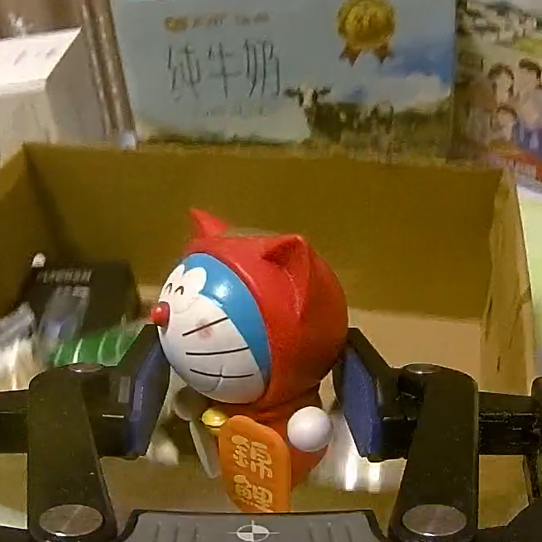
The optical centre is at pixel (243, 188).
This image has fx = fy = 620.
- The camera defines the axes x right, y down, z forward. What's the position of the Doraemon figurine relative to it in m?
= (0.000, 0.023, 0.116)
